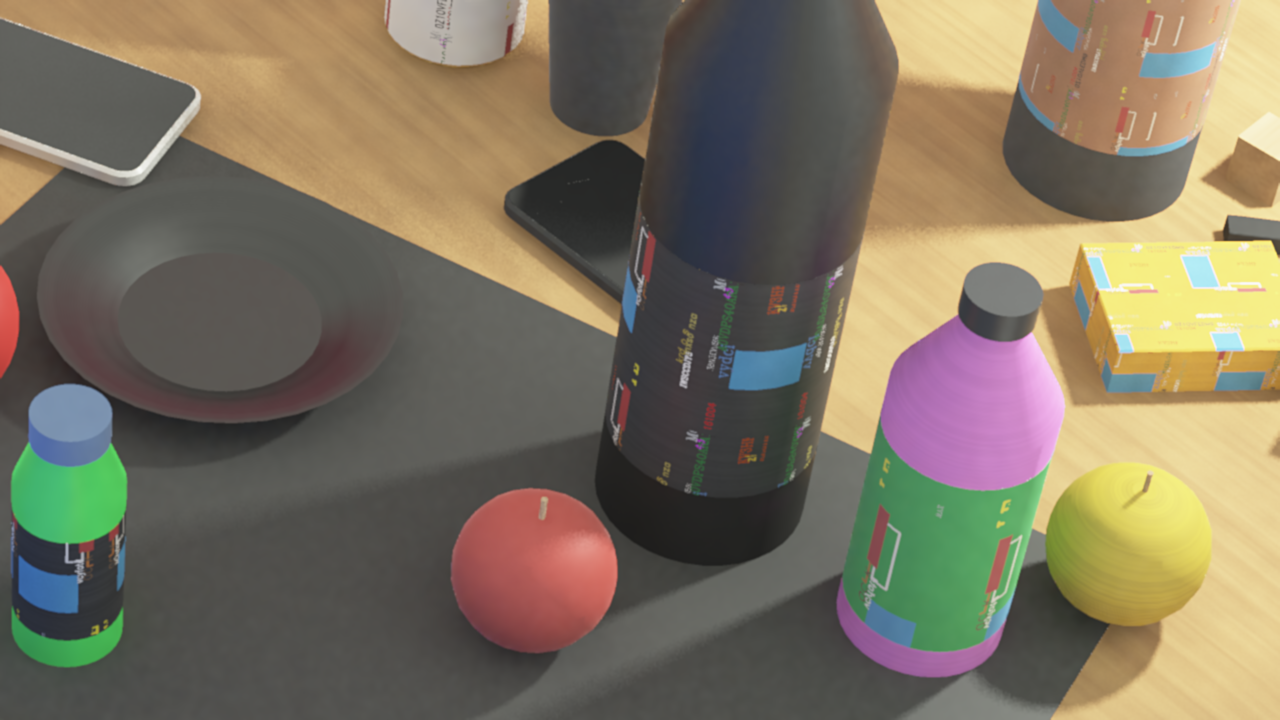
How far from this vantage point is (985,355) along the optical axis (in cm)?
131.1

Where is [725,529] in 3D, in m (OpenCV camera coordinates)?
(0.034, 0.068, 1.420)

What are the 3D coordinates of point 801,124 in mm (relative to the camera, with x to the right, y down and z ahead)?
(58, -85, 1276)

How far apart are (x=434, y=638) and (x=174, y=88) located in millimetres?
341

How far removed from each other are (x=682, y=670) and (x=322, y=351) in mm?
220

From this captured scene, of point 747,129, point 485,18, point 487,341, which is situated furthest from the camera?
point 485,18

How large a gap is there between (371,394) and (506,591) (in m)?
0.165

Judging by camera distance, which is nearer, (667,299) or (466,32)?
(667,299)

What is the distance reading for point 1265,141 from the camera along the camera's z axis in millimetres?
1640

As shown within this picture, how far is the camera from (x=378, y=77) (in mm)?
1638

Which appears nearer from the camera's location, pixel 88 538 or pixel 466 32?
pixel 88 538

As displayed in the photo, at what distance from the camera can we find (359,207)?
1.570 m

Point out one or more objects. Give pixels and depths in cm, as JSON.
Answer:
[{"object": "bottle", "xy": [953, 483], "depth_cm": 133.0}, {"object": "box", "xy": [1181, 314], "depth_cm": 154.5}]

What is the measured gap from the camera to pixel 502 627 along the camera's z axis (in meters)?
1.357

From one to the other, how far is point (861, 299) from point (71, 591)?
41.0cm

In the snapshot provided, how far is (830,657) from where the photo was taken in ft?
4.610

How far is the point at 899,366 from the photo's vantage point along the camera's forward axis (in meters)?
1.342

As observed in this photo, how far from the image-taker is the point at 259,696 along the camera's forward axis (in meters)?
1.354
